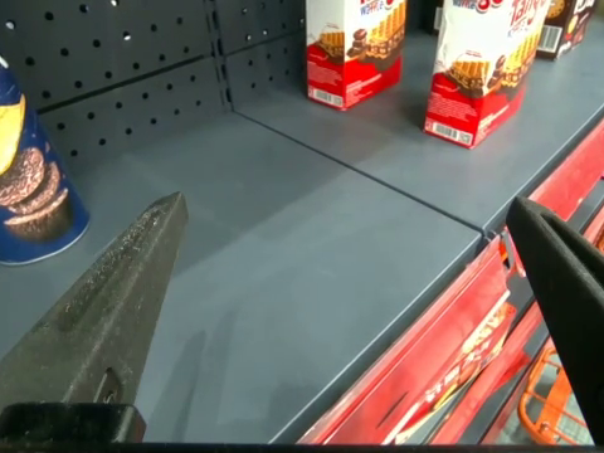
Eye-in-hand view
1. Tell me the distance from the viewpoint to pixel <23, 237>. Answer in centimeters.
Roughly 28.5cm
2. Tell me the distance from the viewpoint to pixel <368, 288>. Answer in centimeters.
Roughly 25.6cm
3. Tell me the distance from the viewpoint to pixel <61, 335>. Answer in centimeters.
Roughly 7.9cm
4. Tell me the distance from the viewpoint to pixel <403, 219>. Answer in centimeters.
Roughly 29.5cm
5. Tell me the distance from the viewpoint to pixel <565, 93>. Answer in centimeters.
Roughly 43.2cm
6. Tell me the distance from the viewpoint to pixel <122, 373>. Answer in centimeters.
Roughly 8.6cm
